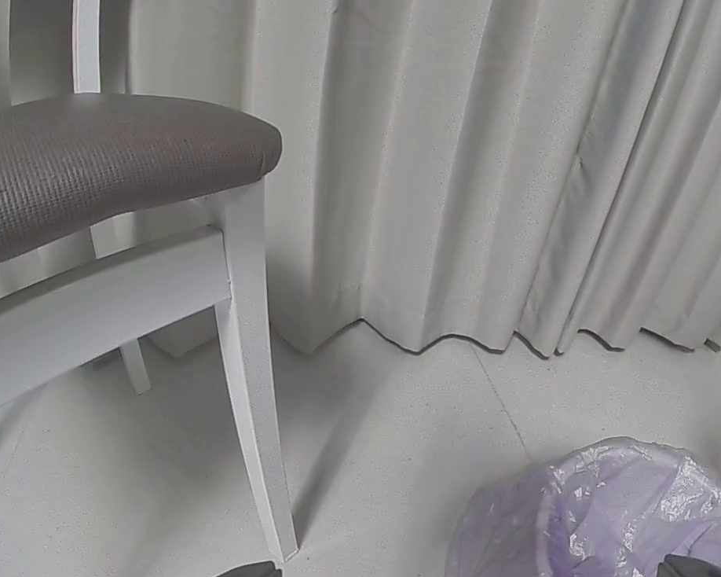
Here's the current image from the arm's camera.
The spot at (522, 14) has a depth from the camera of 51.5 cm.
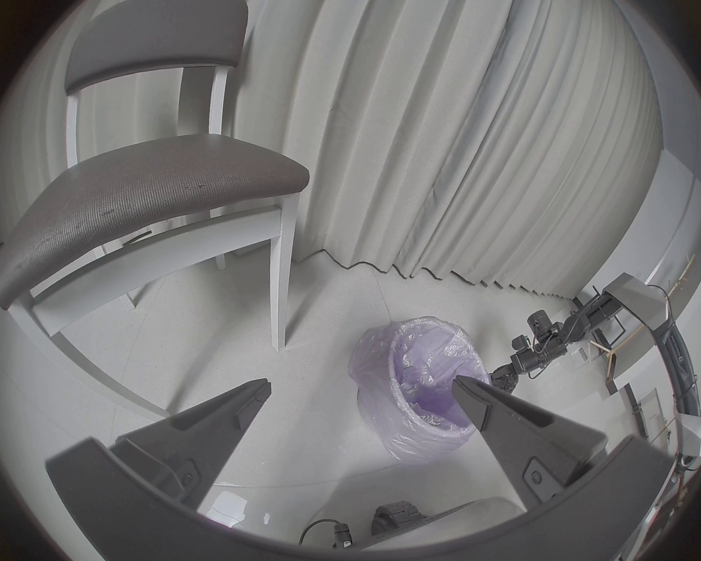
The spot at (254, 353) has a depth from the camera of 46.2 cm.
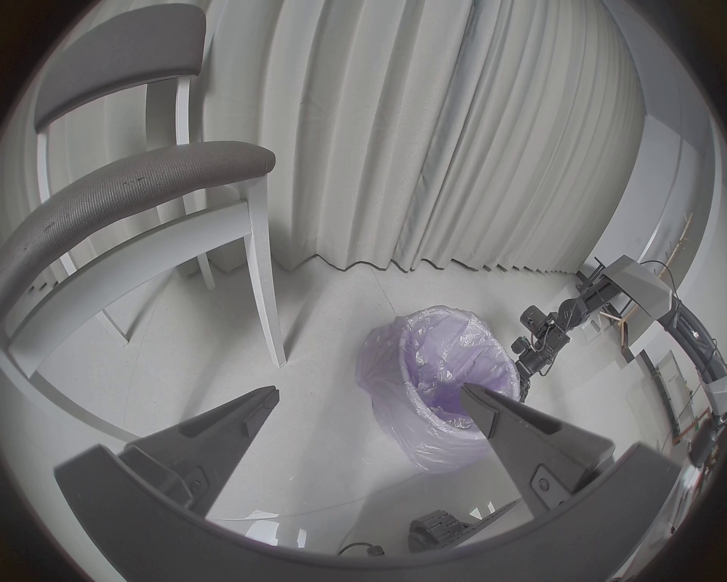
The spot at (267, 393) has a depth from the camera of 8.2 cm.
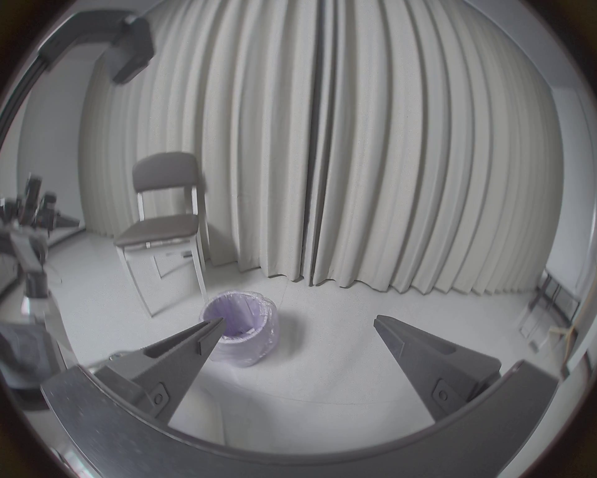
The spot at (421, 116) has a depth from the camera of 57.0 cm.
